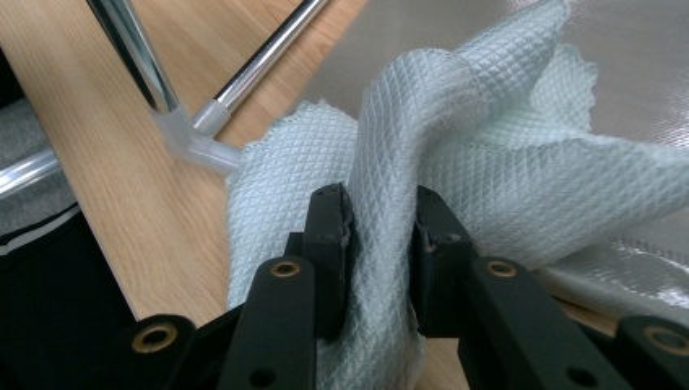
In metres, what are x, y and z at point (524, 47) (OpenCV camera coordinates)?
(0.051, -0.041, 0.098)

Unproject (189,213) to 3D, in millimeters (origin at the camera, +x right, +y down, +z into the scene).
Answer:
(-60, 7, 138)

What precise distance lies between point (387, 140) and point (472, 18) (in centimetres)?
14.1

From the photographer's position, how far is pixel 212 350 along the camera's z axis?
0.061m

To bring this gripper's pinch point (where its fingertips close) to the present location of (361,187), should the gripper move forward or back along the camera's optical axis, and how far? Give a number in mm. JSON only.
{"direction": "back", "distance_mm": 22}

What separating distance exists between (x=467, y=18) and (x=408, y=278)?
0.163 metres

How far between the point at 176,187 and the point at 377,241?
98 mm

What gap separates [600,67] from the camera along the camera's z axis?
16.3cm

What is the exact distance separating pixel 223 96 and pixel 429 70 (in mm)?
102

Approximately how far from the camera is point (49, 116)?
159 mm

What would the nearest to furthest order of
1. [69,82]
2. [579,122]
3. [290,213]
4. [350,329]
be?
[350,329] < [290,213] < [579,122] < [69,82]

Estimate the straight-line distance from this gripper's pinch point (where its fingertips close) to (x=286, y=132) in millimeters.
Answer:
40

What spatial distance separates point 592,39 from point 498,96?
0.114 meters

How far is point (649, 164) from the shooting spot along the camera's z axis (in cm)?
8.8

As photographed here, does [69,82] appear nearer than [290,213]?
No

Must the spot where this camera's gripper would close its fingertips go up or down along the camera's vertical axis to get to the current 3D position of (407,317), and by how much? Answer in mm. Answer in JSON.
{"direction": "down", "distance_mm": 21}

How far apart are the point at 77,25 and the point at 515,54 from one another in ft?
0.741

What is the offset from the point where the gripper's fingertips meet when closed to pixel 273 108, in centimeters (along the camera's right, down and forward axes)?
(-4.0, -4.5, 4.4)

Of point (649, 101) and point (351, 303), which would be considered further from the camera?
point (649, 101)

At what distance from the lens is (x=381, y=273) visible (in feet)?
0.262

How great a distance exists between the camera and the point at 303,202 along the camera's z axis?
0.348 feet

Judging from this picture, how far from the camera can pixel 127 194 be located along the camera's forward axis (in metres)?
0.141

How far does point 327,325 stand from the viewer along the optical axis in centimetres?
7.6

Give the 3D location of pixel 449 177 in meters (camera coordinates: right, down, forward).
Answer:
(0.033, -0.005, 0.111)

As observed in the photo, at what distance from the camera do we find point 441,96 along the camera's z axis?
3.49 inches

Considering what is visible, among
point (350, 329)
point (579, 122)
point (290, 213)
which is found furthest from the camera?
point (579, 122)

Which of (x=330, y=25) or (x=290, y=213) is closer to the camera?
(x=290, y=213)
